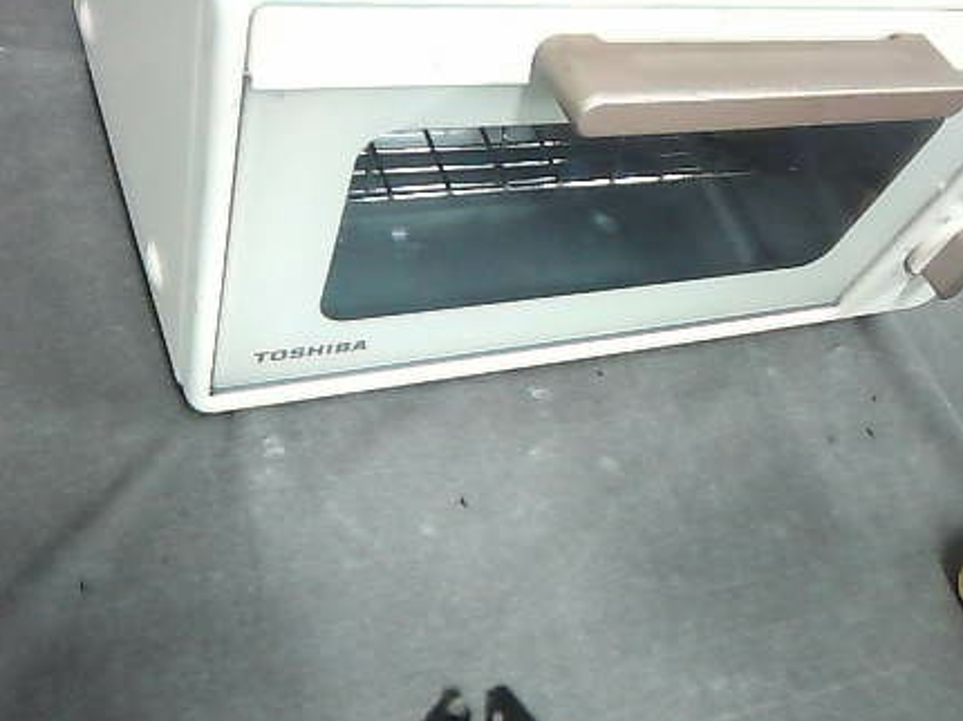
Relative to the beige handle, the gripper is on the left.
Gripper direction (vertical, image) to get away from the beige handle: down.
